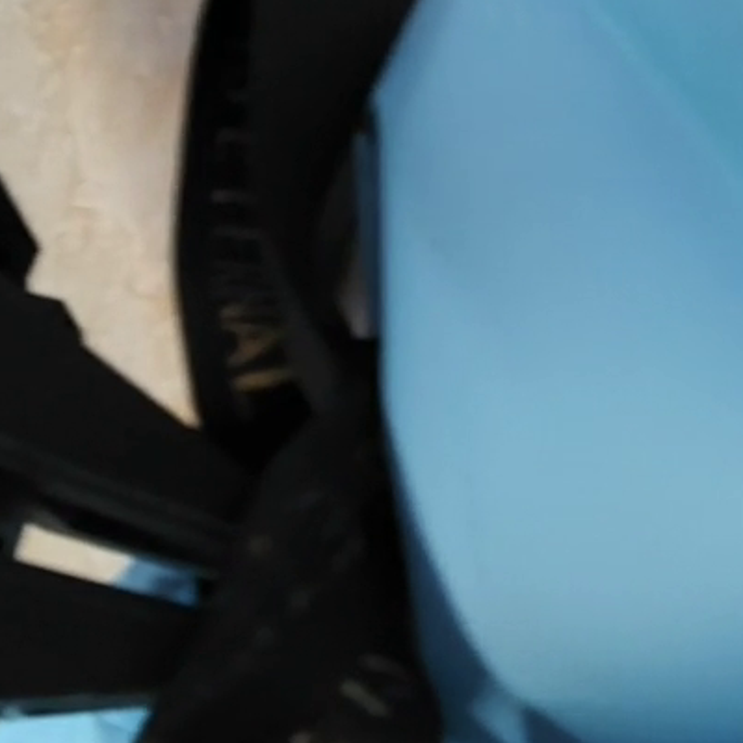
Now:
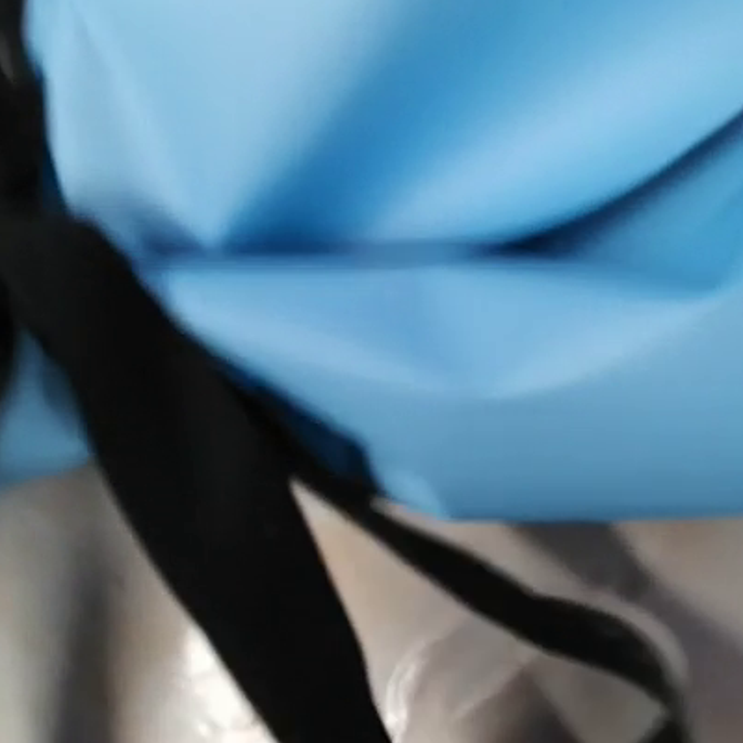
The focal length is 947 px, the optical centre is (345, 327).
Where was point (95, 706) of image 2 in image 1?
out of view
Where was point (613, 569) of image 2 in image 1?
out of view
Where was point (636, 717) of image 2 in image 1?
out of view
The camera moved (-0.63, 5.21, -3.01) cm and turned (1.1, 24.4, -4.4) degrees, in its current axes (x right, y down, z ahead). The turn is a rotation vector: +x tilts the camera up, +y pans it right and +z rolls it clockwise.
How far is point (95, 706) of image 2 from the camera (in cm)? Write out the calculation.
Same point in image 1: out of view, so can't triangulate
Estimated depth ≈ 18.2 cm
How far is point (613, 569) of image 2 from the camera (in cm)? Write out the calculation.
Same point in image 1: out of view, so can't triangulate
Estimated depth ≈ 15.8 cm
